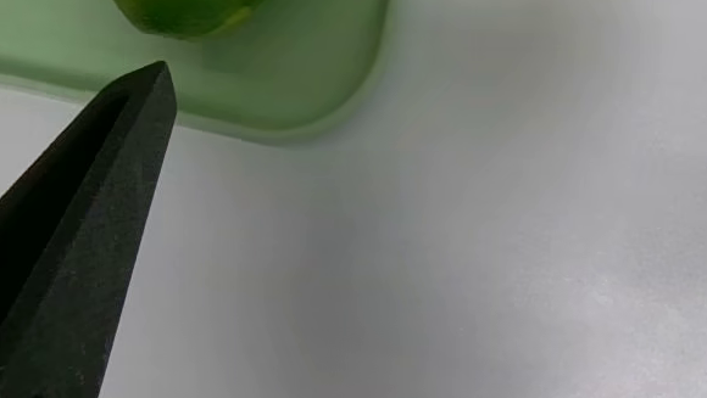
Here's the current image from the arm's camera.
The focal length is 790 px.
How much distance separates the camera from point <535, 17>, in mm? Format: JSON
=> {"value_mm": 233}
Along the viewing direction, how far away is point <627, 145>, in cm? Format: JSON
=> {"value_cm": 23.3}
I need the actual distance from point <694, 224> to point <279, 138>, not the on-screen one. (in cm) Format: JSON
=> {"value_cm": 12.9}
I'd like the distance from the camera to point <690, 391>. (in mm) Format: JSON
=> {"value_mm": 238}
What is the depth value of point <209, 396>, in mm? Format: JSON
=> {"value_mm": 263}
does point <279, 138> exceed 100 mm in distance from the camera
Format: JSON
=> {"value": true}
